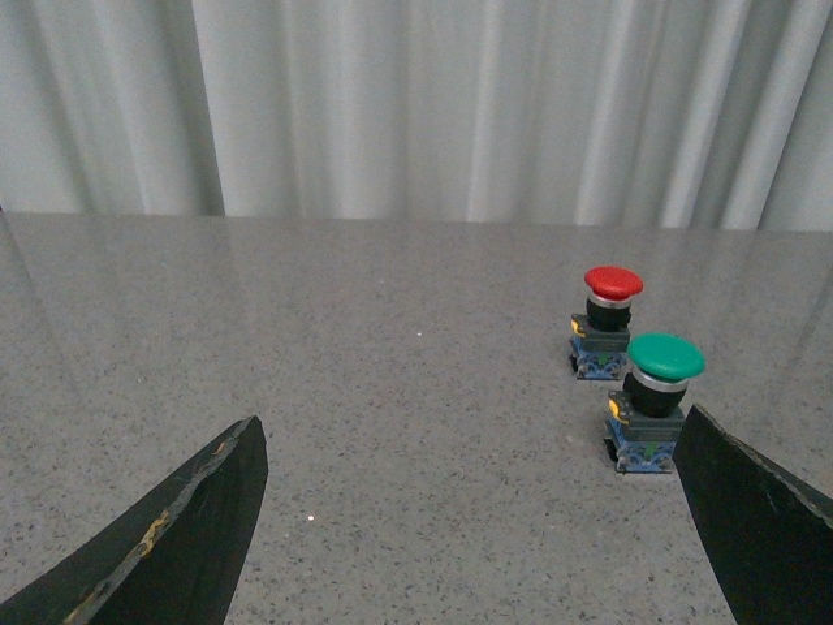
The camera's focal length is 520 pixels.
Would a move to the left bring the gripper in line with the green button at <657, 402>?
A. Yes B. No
B. No
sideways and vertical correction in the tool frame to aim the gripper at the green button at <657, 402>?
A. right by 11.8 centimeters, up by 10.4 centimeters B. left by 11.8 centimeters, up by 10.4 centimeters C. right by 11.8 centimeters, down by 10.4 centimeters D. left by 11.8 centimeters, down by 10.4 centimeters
C. right by 11.8 centimeters, down by 10.4 centimeters
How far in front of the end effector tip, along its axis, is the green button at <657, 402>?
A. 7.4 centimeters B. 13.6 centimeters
B. 13.6 centimeters
